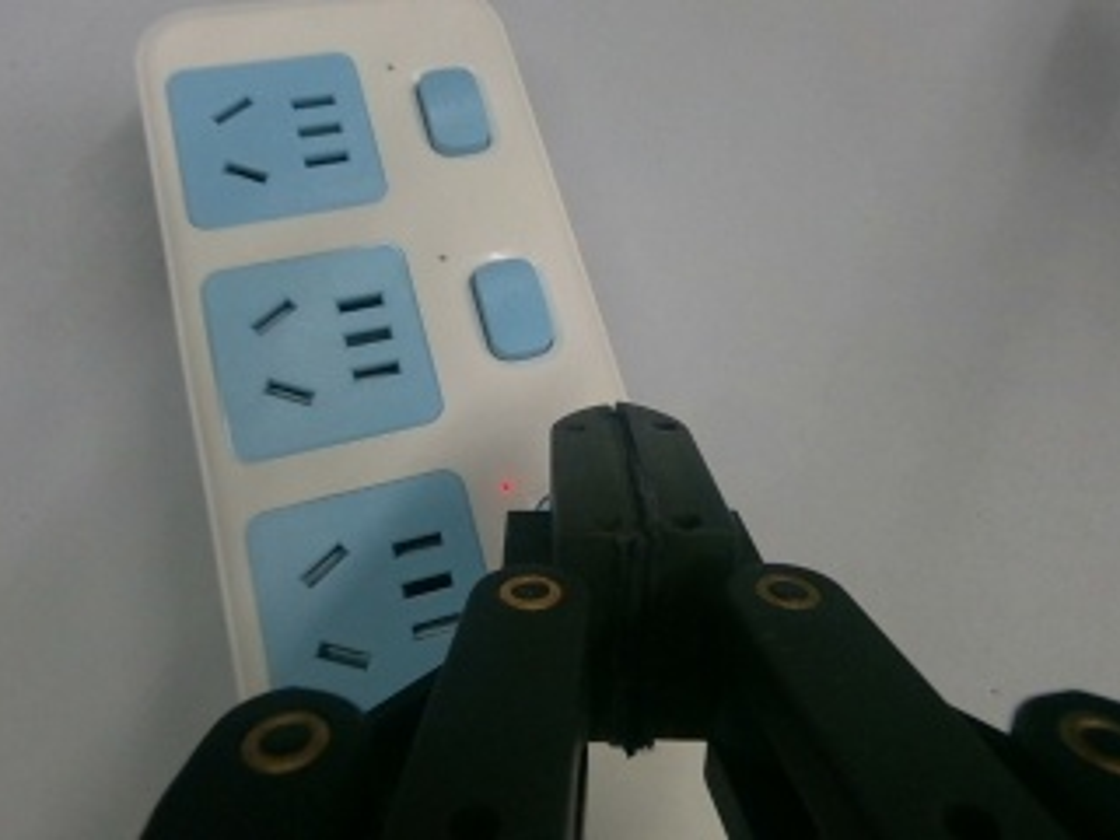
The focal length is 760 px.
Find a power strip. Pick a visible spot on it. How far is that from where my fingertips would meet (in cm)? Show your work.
Where the fingertips would meet: pixel (607, 470), depth ≈ 11.4 cm
Power strip: pixel (390, 327), depth ≈ 13.0 cm
Ahead = object depth − fingertip depth = 13.0 − 11.4 = 1.6 cm
Right of the fingertips ≈ -3.6 cm
Down from the fingertips ≈ -2.3 cm
Total distance = √(ahead² + right² + down²) = √(1.6² + (-3.6)² + (-2.3)²) = 4.6 cm
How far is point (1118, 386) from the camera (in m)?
0.185
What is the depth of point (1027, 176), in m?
0.201
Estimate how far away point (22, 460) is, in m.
0.142
